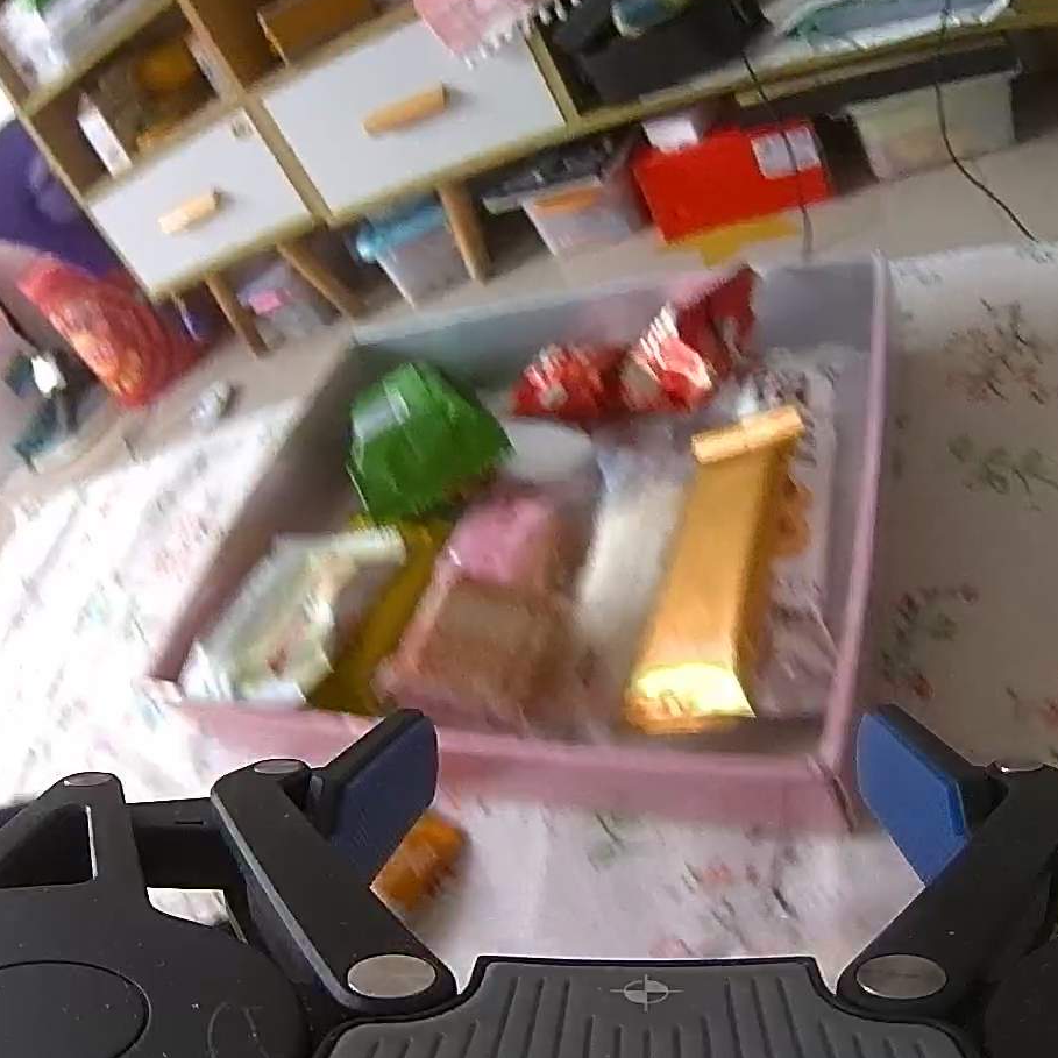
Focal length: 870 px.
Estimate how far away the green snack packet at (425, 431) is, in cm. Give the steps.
Real size ≈ 5.2 cm
Endpoints: (353, 482), (473, 398)
Apparent size = √((473 − 353)² + (482 − 398)²) = 146 px
Distance from the camera = focal length × real size ÷ apparent size = 870 × 5.2 ÷ 146 = 31.0 cm
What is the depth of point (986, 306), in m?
0.316
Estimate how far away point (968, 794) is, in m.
0.091
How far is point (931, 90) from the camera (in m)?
0.875
